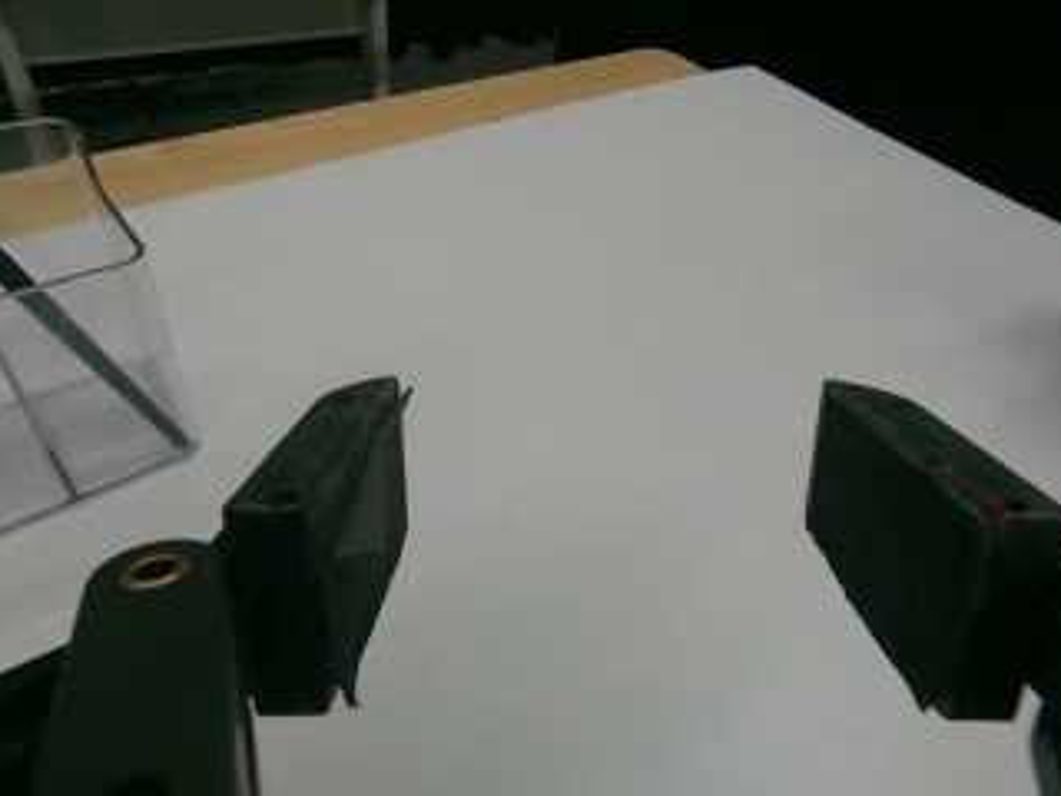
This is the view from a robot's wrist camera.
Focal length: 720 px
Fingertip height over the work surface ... 13.3cm
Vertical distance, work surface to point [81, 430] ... 3.2cm
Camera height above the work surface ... 21.7cm
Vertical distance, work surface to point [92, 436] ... 2.7cm
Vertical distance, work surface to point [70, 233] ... 6.3cm
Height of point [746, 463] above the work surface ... 0.0cm
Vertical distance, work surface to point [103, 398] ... 4.2cm
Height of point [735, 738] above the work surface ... 0.0cm
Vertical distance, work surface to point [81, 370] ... 5.5cm
